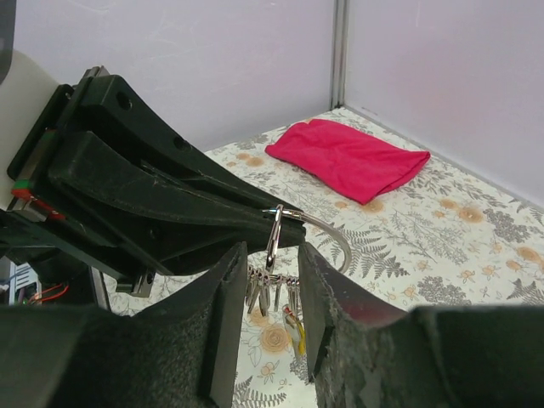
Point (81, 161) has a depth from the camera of twelve centimetres.
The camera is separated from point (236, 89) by eighty-three centimetres.
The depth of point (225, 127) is eighty-seven centimetres.
